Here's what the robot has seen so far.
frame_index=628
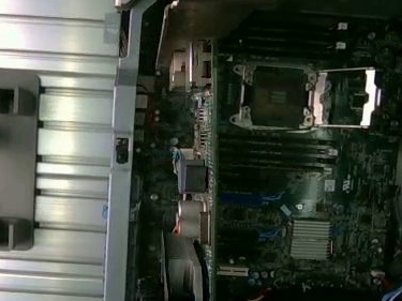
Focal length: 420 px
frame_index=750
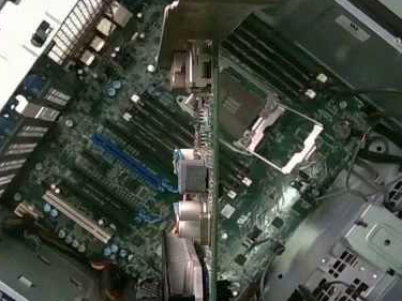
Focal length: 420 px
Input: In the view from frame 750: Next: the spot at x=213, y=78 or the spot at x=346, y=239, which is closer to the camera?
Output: That would be the spot at x=213, y=78.
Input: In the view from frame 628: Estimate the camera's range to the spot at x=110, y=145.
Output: The depth is 48.8 cm.
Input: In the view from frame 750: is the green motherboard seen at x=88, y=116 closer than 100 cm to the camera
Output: yes
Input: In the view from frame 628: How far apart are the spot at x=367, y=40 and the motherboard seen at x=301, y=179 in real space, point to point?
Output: It's about 17.1 cm.
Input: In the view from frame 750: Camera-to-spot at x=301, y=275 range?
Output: 50.0 cm, roughly.
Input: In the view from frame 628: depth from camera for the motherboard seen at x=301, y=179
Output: Somewhere near 49.0 cm.
